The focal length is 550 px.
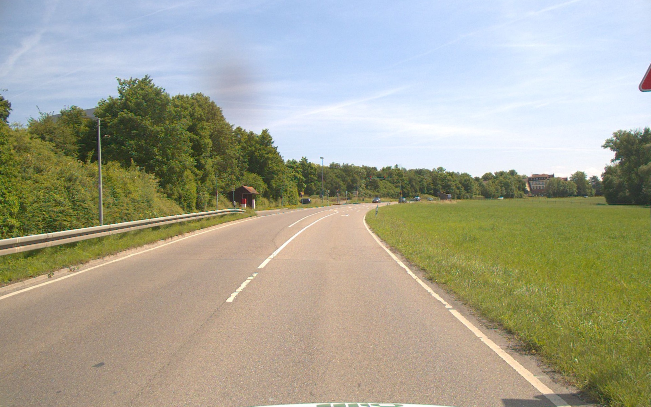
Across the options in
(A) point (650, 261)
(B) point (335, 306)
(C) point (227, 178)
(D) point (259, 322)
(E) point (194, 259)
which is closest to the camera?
(D) point (259, 322)

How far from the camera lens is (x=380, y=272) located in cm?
1184

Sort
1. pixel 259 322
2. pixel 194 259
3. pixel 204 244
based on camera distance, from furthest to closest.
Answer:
pixel 204 244 > pixel 194 259 > pixel 259 322

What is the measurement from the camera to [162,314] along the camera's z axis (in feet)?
24.2

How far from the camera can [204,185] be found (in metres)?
55.9

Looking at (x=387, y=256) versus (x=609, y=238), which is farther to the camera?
(x=609, y=238)

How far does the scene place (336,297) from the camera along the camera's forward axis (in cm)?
859

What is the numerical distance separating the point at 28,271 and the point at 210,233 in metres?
13.8

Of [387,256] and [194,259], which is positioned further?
[387,256]

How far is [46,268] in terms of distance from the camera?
36.6 feet

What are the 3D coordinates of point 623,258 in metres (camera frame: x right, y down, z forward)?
(7.11, 1.34, 13.31)

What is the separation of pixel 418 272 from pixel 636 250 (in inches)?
267

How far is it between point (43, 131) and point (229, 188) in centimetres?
3004

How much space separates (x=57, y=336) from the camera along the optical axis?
6.14 meters

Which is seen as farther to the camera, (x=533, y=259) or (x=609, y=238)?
(x=609, y=238)

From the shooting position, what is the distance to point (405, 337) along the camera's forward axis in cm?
616

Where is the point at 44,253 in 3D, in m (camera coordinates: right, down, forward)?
(-6.35, 1.12, 12.14)

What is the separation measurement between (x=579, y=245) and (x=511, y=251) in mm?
3265

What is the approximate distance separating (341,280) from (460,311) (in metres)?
3.21

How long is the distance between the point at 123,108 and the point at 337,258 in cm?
3785

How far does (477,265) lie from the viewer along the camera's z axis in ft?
39.3

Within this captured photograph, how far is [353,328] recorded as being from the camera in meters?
6.59

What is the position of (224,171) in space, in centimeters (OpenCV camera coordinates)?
(-1354, -351, 7006)
